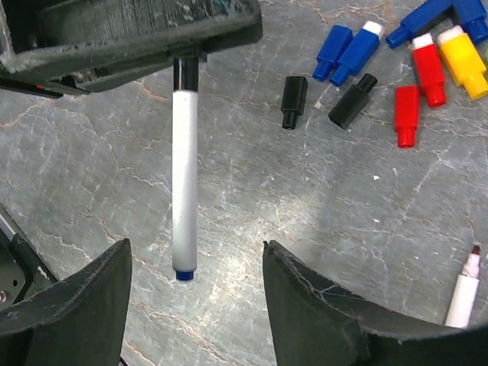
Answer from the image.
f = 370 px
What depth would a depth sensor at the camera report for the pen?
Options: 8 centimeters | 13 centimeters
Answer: 13 centimeters
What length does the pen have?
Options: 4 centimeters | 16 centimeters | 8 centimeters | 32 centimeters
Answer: 8 centimeters
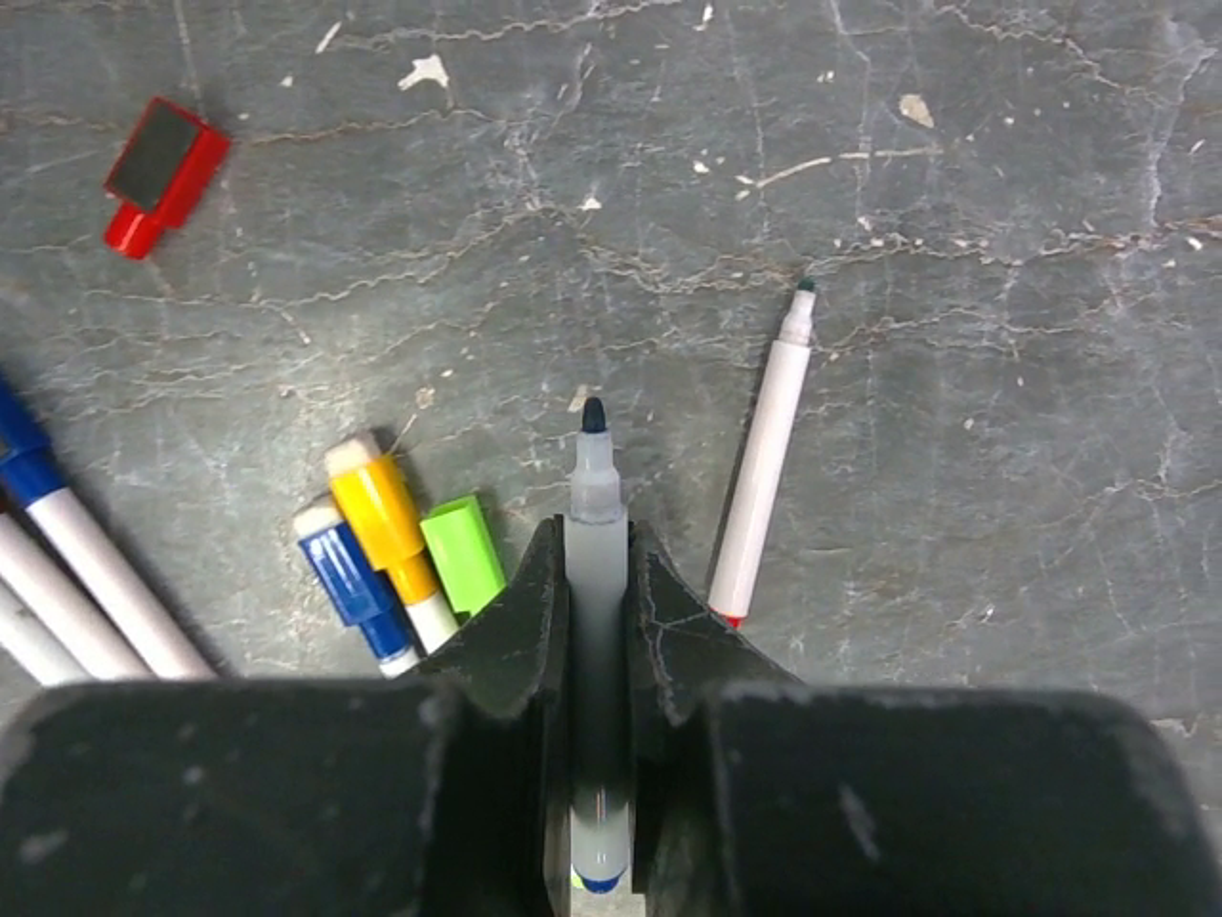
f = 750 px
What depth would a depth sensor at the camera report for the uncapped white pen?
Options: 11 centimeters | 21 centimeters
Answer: 11 centimeters
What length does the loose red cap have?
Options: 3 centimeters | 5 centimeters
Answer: 3 centimeters
